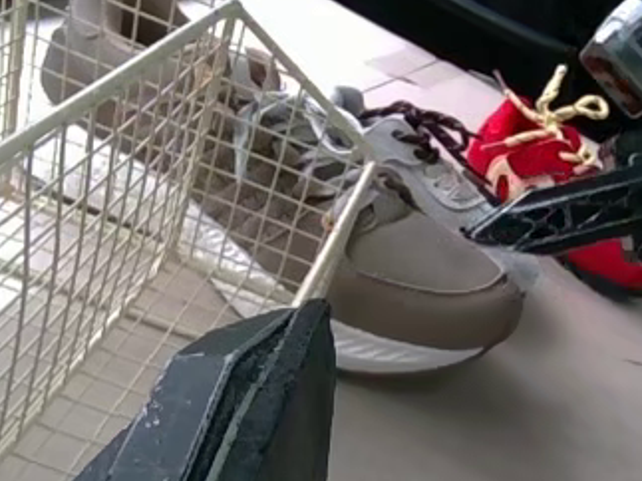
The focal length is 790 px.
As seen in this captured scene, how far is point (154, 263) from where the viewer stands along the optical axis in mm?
353

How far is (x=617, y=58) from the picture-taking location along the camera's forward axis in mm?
314

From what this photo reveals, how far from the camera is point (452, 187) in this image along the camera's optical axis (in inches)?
16.39

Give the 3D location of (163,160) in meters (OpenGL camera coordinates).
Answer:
(-0.057, 0.030, -0.308)

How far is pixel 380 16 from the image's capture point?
2.856 feet

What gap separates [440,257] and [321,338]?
0.252m

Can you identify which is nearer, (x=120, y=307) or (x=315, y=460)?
(x=315, y=460)

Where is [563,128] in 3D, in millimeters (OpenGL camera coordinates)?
(160, 75, -501)

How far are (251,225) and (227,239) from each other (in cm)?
1.5

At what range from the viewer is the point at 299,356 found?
8.2 centimetres

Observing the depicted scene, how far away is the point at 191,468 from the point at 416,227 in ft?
0.958

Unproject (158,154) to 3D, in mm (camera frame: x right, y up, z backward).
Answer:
(-57, 31, -295)

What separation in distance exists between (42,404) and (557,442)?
218 mm

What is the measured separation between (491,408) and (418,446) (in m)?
0.051

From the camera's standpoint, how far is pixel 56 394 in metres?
0.289

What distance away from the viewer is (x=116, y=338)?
1.050ft

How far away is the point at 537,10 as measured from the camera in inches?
32.45

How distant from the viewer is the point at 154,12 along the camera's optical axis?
384 millimetres

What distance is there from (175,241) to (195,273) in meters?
0.016
